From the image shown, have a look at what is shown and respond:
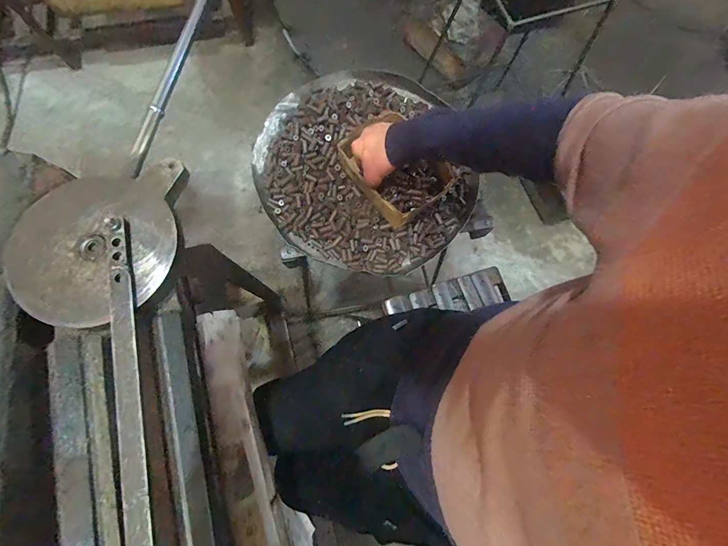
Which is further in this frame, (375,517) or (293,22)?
(293,22)

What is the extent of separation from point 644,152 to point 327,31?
1.737 metres

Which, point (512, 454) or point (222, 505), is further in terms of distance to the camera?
point (222, 505)

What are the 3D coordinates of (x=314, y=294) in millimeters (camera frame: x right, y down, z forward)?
(-183, 80, 1238)

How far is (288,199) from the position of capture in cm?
58.2

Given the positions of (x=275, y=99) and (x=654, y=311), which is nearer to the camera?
(x=654, y=311)

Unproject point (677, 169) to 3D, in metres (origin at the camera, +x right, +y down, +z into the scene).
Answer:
(0.183, -0.061, 0.197)

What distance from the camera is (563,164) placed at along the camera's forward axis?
32.8 centimetres

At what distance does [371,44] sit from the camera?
1583 mm

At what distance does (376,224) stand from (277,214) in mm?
176

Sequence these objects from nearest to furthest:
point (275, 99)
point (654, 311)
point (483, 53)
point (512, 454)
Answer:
point (654, 311) < point (512, 454) < point (483, 53) < point (275, 99)

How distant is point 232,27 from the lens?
1.426m

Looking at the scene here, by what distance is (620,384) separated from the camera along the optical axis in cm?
18.1

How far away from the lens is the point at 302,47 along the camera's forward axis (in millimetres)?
1608

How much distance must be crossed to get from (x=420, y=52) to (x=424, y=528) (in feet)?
5.606

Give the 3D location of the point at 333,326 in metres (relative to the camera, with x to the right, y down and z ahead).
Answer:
(-0.111, 0.195, 1.217)

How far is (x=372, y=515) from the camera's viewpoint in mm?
533

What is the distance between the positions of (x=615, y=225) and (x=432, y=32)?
5.045 feet

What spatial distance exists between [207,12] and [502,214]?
144.0 centimetres

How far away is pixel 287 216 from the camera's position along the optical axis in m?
0.584

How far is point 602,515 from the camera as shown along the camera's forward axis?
6.89 inches

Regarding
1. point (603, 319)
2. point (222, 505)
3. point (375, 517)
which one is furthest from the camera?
point (375, 517)

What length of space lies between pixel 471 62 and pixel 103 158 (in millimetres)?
1432
